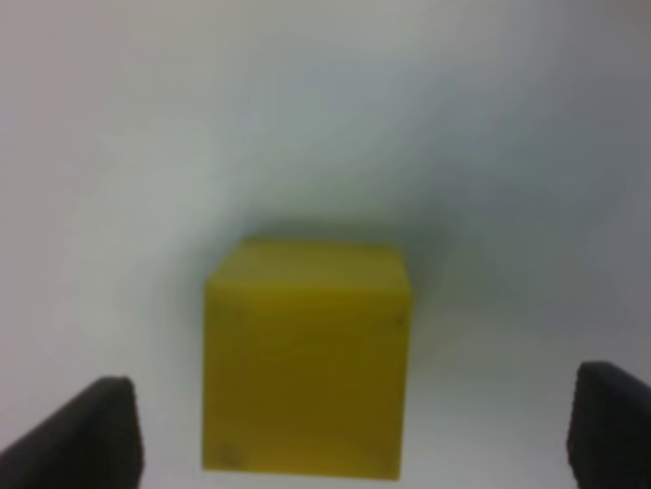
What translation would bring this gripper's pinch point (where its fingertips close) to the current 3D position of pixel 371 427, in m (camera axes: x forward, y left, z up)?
(0.001, -0.006, -0.005)

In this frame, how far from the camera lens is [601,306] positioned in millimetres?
158

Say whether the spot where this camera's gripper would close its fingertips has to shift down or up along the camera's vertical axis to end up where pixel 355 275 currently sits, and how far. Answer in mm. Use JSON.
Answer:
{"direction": "up", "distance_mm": 24}

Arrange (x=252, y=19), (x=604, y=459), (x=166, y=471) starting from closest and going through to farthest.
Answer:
(x=604, y=459), (x=252, y=19), (x=166, y=471)

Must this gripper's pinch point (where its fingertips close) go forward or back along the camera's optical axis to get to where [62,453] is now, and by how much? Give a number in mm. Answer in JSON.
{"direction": "back", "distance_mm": 29}

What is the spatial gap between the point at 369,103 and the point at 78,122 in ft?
0.24

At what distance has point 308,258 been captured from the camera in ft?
0.46

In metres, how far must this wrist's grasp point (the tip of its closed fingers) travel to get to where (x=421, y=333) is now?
0.05

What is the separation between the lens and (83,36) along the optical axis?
15.2cm

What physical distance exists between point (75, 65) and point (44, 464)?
0.10 meters

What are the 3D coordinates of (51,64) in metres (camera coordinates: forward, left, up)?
(0.153, 0.067, 0.044)

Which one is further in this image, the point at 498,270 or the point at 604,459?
the point at 498,270

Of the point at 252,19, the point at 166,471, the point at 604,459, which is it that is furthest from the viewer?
the point at 166,471

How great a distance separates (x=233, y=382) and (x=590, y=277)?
3.70 inches

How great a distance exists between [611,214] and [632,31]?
4.3cm

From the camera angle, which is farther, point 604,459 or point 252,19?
point 252,19

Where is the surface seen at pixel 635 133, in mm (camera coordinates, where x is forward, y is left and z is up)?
(151, -74, 27)

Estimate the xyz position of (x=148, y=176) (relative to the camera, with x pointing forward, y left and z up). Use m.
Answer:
(0.157, 0.045, 0.017)

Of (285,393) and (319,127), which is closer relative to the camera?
(285,393)

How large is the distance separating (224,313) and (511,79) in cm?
8.9

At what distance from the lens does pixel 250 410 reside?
0.396 ft

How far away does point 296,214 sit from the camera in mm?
157

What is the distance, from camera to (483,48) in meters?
0.15

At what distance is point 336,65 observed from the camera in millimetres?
151

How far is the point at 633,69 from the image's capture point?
14.9 cm

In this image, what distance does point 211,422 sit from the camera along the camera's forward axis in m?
0.12
